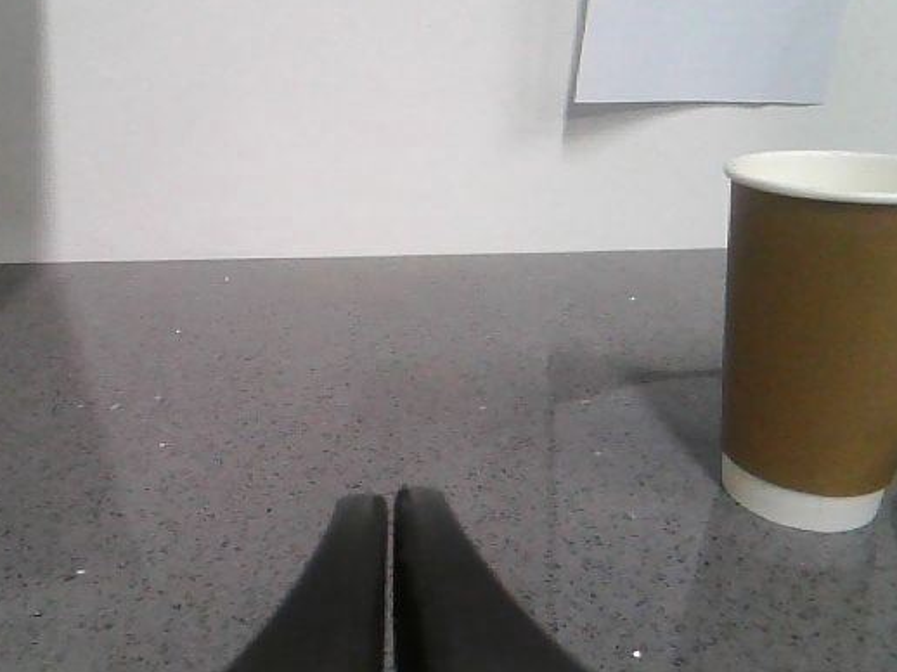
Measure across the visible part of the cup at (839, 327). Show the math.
True size ≈ 14.7 cm
Opposite edges: (835, 532), (843, 151)
Size in the image = sqrt((843 - 835)^2 + (532 - 151)^2) = 381 px
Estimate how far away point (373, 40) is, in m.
0.616
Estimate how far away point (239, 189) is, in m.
0.649
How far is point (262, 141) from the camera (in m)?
0.637
